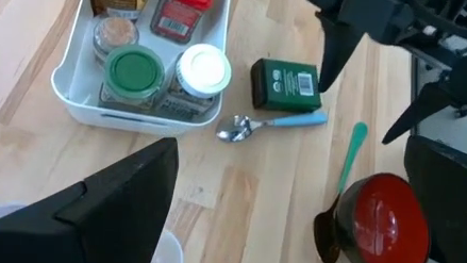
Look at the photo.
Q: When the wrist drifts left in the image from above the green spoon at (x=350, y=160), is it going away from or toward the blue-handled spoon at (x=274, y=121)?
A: toward
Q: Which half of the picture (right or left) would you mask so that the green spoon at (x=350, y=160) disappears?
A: right
